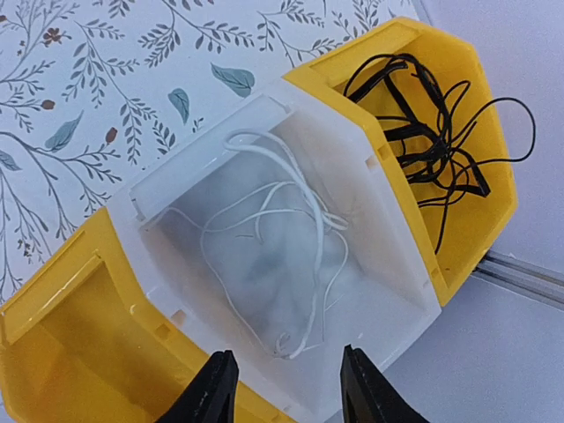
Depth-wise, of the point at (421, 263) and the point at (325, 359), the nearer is the point at (421, 263).
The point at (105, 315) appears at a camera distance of 0.17 meters.
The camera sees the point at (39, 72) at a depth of 0.13 meters.
